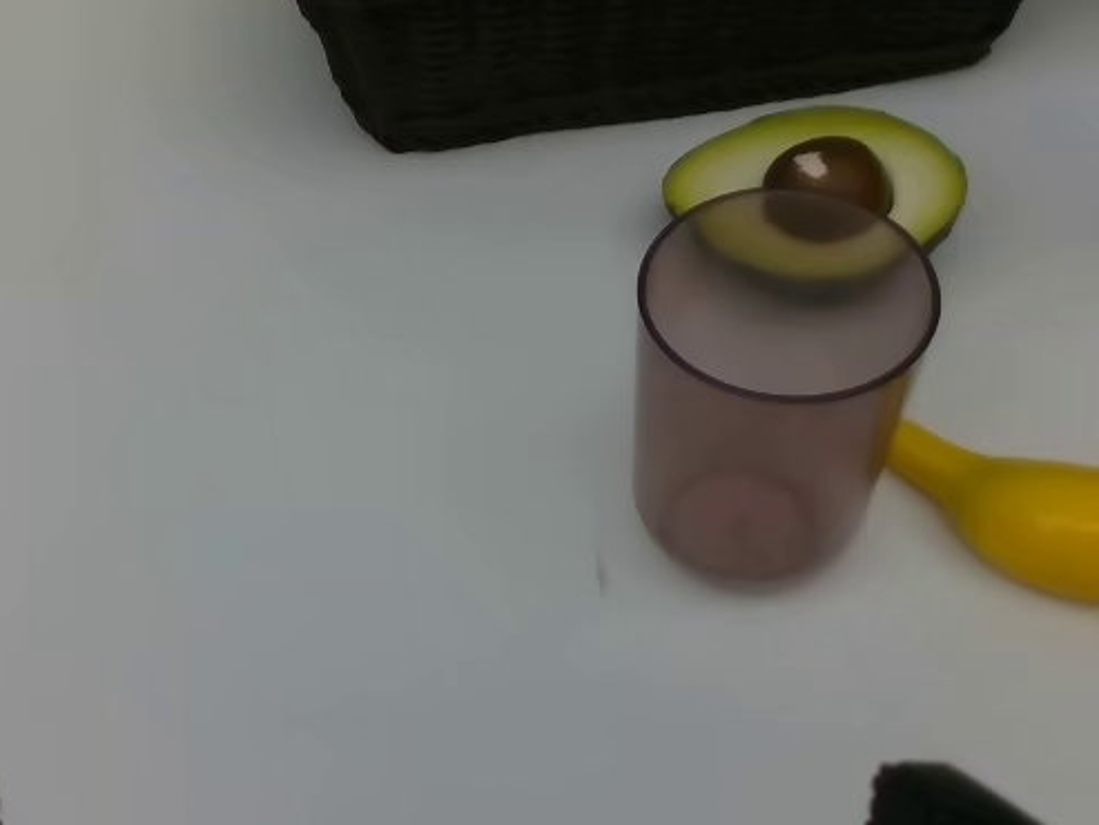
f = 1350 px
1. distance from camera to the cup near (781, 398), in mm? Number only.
295
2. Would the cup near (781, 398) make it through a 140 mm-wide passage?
Yes.
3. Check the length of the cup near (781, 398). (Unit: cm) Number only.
10.4
